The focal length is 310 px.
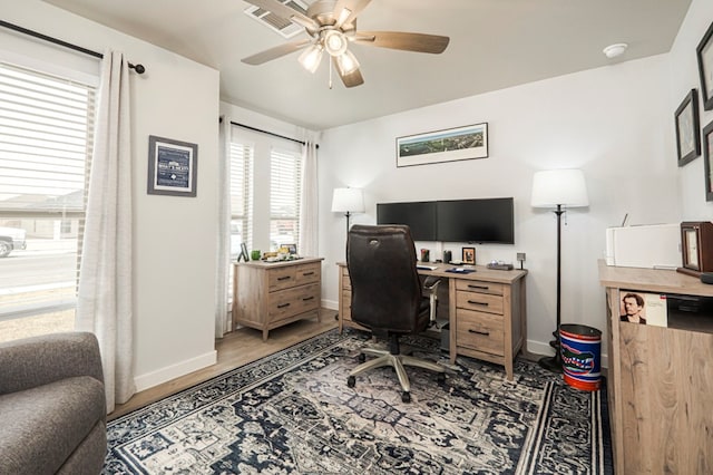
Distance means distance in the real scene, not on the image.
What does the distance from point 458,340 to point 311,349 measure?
1.32m

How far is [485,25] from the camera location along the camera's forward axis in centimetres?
204

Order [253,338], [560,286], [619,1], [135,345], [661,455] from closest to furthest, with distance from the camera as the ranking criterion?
[661,455], [619,1], [135,345], [560,286], [253,338]

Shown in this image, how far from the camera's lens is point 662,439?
125 cm

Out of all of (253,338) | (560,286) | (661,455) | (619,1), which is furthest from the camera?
(253,338)

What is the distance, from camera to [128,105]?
6.83 ft

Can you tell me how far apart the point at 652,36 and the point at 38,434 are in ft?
12.5

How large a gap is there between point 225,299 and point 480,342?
2.49 metres

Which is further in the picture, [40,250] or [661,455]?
[40,250]

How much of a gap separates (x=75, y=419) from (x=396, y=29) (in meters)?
2.61

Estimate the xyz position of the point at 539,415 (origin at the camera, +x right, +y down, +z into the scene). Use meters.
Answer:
(1.12, 1.08, 1.90)

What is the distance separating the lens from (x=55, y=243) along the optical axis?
6.40 feet

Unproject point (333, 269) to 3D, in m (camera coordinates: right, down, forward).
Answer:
(-0.31, 0.44, 4.30)

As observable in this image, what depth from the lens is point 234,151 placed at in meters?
3.46

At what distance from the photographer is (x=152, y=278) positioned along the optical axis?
227 cm

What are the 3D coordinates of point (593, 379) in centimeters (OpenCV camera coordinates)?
(165, 99, 218)

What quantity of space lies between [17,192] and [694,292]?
3.26m

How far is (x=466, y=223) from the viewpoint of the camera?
3109mm

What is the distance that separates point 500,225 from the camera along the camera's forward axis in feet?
9.62

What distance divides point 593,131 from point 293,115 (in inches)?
119

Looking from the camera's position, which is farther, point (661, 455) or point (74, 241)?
point (74, 241)

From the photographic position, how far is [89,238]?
1.93 m

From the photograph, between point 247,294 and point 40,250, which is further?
point 247,294
